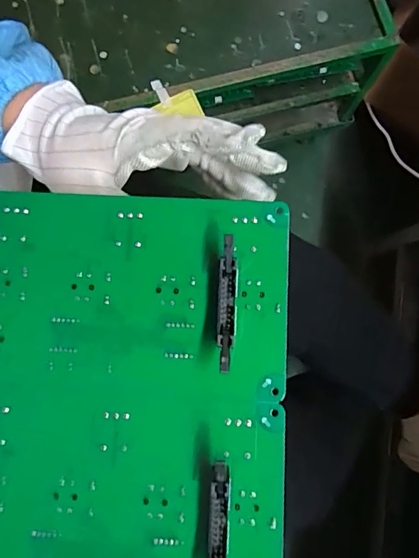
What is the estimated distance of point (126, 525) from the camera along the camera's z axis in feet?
0.738

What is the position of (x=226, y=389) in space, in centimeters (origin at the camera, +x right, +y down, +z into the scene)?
(0.8, 5.1, 22.3)

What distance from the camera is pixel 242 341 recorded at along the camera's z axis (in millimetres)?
225

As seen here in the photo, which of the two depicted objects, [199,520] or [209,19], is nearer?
[199,520]

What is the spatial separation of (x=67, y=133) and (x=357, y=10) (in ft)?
2.153

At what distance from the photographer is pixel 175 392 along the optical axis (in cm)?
22.4

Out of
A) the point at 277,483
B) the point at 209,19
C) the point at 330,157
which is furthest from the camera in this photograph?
the point at 330,157

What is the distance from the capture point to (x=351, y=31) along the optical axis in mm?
678

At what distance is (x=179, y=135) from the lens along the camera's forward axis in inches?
8.77

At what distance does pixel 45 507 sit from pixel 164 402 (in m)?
0.076

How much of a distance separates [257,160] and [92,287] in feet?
0.386

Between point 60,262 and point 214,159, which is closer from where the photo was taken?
point 60,262

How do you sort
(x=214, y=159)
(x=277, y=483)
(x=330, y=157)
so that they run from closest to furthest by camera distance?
(x=277, y=483), (x=214, y=159), (x=330, y=157)

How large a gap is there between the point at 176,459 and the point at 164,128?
169 mm

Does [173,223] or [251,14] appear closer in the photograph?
[173,223]

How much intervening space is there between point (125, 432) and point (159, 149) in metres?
0.148

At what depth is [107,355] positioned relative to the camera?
0.741 feet

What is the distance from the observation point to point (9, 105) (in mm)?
279

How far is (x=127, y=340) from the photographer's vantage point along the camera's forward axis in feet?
0.739

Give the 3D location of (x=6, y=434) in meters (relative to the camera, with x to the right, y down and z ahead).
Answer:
(-0.101, 0.074, 0.227)

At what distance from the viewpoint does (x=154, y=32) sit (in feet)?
2.195

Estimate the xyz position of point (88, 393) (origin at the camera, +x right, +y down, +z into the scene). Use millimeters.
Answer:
(-61, 54, 226)

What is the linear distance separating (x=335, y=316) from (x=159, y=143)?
36.4 cm
